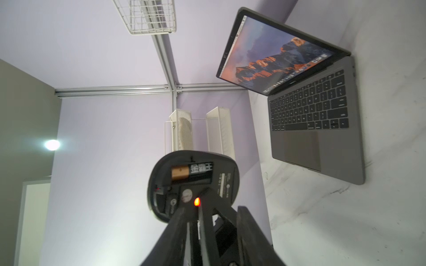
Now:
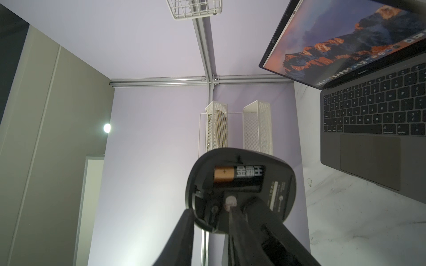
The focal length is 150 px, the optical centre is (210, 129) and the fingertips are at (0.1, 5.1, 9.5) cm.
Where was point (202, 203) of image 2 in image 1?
[163, 198]
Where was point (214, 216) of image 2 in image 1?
[173, 207]
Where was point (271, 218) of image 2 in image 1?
[220, 202]
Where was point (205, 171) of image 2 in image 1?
[163, 171]
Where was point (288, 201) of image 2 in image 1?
[234, 187]
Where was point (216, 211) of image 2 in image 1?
[174, 203]
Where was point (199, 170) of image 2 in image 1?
[158, 172]
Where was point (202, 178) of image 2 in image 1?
[161, 177]
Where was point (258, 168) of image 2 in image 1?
[209, 164]
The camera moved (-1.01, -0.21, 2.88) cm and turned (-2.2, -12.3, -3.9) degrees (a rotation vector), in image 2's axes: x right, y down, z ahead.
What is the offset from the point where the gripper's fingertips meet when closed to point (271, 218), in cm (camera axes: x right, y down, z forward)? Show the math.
Match in image 1: (220, 202)
Lens distortion: small
Corrected for the turn = (220, 202) rotated by (2.2, 12.3, 3.9) degrees = (248, 199)
Shift in x = 248 − 271 = -23 px
Pixels from centre = 248 − 210 = 38 px
Depth = (focal length × move right − pixels from centre × move ahead) / shift = (150 × (-1.01) − 38 × 2.88) / (-23) = (-151.5 − 109.44) / (-23) = -260.94 / (-23) = 11.3 cm
Right of the camera ≈ 4.6 cm
Down from the camera ≈ 6.2 cm
From the fingertips = (right, down, depth) − fingertips = (4.6, 6.2, 11.3) − (0.1, 5.1, 9.5) = (4.5, 1.1, 1.8) cm
Would closing now pinch that exact spot? no
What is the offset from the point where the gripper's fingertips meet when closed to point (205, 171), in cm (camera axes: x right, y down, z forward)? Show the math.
Match in image 1: (163, 171)
Lens distortion: small
Corrected for the turn = (163, 171) rotated by (2.2, 12.3, 3.9) degrees = (194, 161)
Shift in x = 194 − 205 = -11 px
Pixels from centre = 194 − 210 = -16 px
Depth = (focal length × move right − pixels from centre × move ahead) / shift = (150 × (-1.01) − (-16) × 2.88) / (-11) = (-151.5 − (-46.08)) / (-11) = -105.42 / (-11) = 9.6 cm
Right of the camera ≈ -0.3 cm
Down from the camera ≈ 2.5 cm
From the fingertips = (right, down, depth) − fingertips = (-0.3, 2.5, 9.6) − (0.1, 5.1, 9.5) = (-0.4, -2.6, 0.1) cm
Would closing now pinch that exact spot? no
